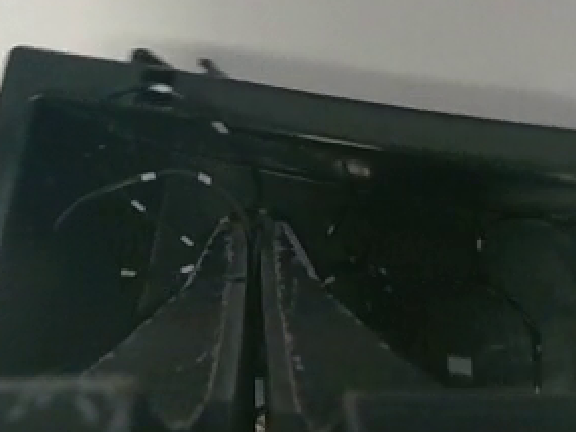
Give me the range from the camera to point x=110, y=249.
19.9 centimeters

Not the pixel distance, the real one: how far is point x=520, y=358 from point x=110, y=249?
10.7 centimeters

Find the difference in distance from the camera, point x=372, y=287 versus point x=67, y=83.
5.9 centimeters

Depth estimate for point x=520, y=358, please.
20.4 centimeters

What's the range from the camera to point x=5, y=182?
15.5 centimeters

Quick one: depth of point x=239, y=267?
12.0 centimeters

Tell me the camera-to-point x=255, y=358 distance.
9.0 centimeters

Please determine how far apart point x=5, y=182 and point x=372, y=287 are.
10.1 centimeters

